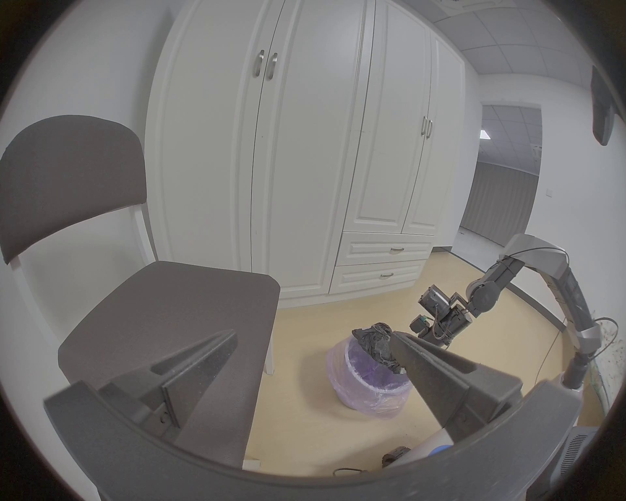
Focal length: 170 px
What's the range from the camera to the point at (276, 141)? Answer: The depth is 51.6 cm.
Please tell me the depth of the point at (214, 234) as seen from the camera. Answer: Somewhere near 58.4 cm.
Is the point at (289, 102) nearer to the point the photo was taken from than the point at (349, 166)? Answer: yes
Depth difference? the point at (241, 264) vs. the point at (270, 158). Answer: My estimate is 14.3 cm.
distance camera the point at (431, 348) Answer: Depth: 6.3 cm.
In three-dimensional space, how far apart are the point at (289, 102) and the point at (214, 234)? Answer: Roughly 54.8 cm in a straight line.
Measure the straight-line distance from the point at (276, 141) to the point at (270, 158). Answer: Roughly 6.4 cm.
